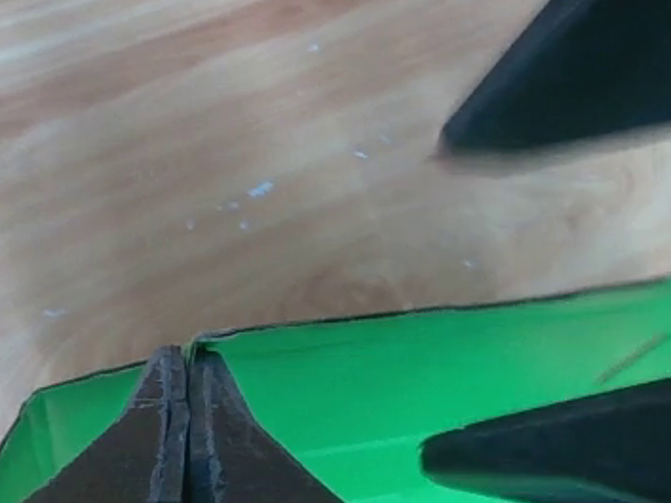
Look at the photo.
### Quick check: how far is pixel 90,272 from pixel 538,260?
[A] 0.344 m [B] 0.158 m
[B] 0.158 m

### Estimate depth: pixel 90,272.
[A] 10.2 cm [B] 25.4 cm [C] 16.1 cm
[B] 25.4 cm

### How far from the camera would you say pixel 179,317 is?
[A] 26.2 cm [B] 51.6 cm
[A] 26.2 cm

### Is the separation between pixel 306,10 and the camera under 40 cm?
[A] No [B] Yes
[B] Yes

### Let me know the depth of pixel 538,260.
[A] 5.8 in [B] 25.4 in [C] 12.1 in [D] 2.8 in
[C] 12.1 in

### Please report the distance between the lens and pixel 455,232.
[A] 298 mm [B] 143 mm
[A] 298 mm

